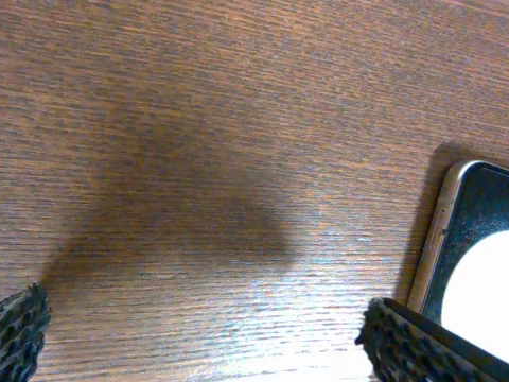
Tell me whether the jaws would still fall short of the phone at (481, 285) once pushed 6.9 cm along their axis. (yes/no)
No.
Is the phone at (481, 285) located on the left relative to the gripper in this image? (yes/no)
No.
